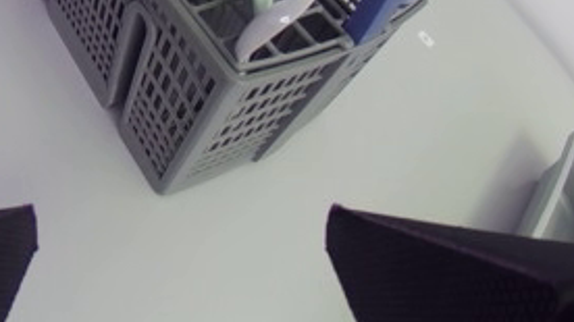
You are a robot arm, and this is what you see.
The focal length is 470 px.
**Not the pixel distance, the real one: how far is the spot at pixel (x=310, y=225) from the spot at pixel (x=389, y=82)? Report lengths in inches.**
6.3

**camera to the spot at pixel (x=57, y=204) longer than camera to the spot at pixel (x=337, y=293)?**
No.

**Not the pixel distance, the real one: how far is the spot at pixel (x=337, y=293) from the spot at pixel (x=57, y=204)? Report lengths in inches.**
6.6

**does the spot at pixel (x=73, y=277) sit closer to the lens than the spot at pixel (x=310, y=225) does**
Yes.

